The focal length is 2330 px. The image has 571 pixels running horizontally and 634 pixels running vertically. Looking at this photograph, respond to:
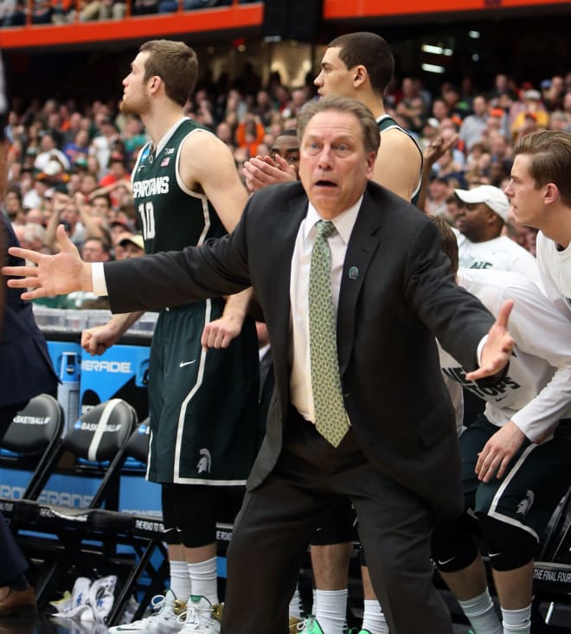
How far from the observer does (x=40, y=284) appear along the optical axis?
7059mm

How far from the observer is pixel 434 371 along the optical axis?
22.6 feet

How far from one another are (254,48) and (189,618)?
4319cm

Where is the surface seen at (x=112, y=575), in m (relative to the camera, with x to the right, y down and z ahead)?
(-0.86, 1.28, 11.55)

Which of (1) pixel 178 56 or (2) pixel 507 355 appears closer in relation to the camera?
(2) pixel 507 355

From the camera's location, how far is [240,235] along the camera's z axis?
723cm

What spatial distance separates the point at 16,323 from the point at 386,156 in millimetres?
2721

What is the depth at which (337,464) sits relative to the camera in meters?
6.98

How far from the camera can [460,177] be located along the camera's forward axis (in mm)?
25672

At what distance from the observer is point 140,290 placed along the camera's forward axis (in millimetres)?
7270

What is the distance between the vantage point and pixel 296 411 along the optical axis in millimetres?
7117

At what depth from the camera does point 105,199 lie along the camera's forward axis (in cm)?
2819

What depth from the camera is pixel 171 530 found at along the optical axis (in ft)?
31.8

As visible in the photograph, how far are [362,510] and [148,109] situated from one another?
3.20m

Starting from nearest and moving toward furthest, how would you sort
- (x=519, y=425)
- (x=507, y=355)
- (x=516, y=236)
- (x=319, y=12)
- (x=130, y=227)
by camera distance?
(x=507, y=355), (x=519, y=425), (x=516, y=236), (x=130, y=227), (x=319, y=12)

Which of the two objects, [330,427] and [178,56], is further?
[178,56]

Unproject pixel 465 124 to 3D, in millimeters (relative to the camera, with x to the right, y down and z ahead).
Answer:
(2401, -2581, 31156)

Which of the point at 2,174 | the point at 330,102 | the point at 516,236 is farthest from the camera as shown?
the point at 516,236

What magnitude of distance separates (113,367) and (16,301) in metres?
2.22

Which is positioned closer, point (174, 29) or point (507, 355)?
point (507, 355)

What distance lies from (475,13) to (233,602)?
34023 mm

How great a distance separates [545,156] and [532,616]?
2196 mm

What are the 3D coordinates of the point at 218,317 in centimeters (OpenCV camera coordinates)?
(-27, 0, 937)
